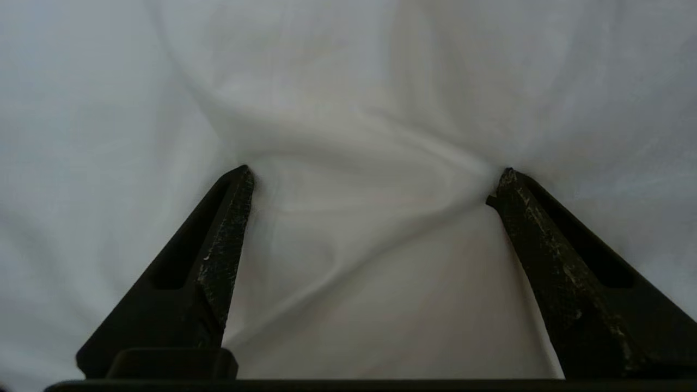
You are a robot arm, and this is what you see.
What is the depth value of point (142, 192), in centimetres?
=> 12.9 centimeters.
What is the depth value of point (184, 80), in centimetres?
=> 13.3 centimeters.
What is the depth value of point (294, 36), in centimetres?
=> 14.4 centimeters.
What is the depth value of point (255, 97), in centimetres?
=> 13.7 centimeters.
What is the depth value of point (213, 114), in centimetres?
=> 13.6 centimeters.
